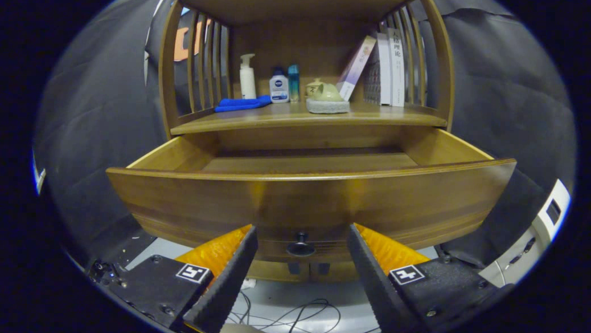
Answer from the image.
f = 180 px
At which pixel can you see a short white bottle, and how far away, in inches?
<279, 86>, 21.0 in

How far into the scene is the folded blue cloth, counting from the camera in inches?
18.6

